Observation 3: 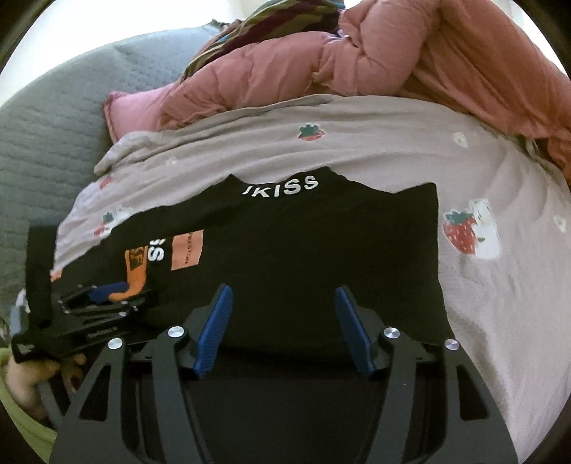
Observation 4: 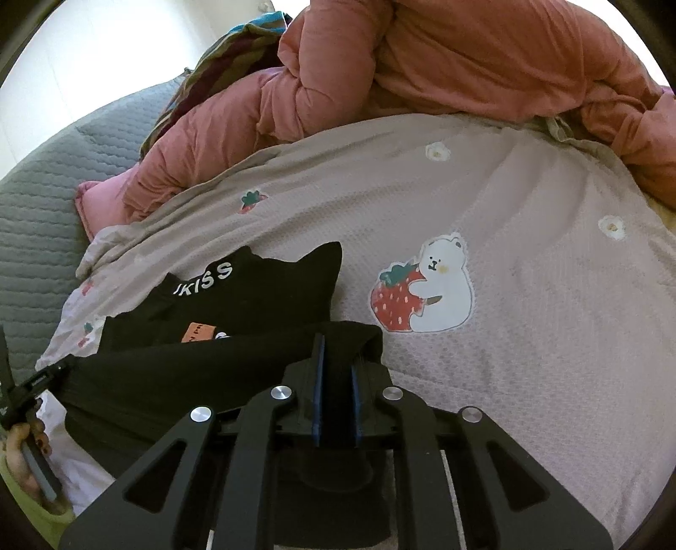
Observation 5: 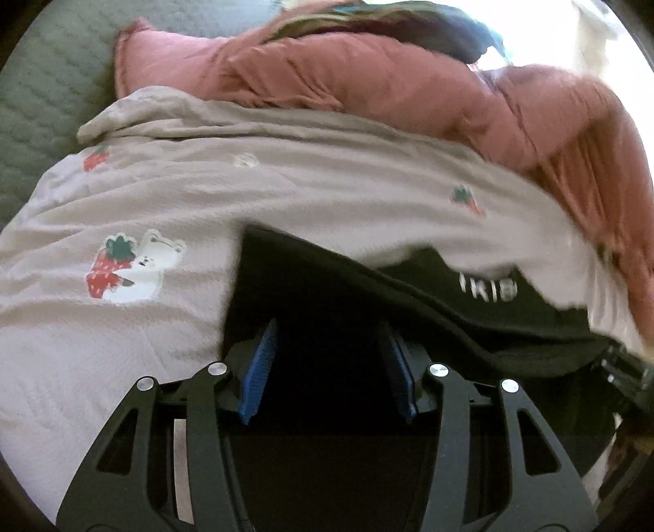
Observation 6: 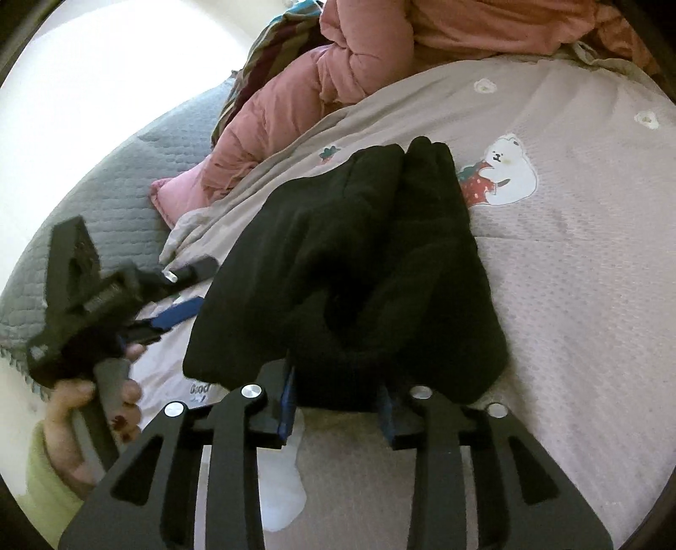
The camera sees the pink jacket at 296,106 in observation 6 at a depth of 45.7cm.
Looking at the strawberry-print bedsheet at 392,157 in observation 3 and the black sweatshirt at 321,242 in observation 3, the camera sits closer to the black sweatshirt.
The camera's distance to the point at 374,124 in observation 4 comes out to 36.7cm.
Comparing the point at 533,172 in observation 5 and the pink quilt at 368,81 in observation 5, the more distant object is the point at 533,172 in observation 5.
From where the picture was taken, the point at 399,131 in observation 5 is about 36.0cm away.
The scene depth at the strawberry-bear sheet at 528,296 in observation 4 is 14.7cm.
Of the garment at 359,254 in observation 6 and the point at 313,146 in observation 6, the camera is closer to the garment at 359,254 in observation 6.
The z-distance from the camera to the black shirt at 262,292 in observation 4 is 22.0cm.
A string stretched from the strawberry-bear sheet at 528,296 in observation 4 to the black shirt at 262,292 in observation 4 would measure 21.5cm.
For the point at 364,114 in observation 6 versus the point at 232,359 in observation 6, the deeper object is the point at 364,114 in observation 6.
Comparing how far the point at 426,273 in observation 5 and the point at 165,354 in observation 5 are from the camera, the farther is the point at 426,273 in observation 5.
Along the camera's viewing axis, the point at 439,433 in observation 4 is 6.3cm out.
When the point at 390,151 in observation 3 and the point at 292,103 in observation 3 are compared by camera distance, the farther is the point at 292,103 in observation 3.
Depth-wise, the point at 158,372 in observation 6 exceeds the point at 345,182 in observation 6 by 11.6cm.
